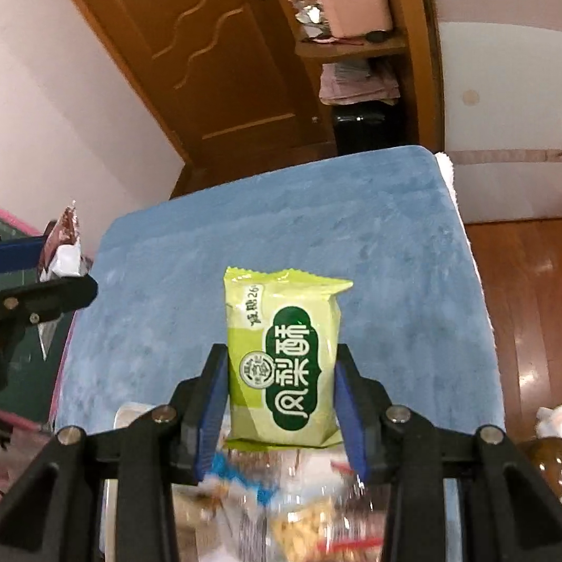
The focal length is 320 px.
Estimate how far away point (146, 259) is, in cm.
54.1
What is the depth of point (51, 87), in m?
0.890
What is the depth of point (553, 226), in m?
0.924
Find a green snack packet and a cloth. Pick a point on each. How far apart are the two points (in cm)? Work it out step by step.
Green snack packet: pixel (282, 318), depth ≈ 11.3 cm
Cloth: pixel (373, 218), depth ≈ 42.0 cm
Difference in the image plane ≈ 15.3 cm
Depth difference = 42.0 − 11.3 = 30.7 cm
Total distance = √(difference in the image plane² + depth difference²) = √(15.3² + 30.7²) = 34.3 cm
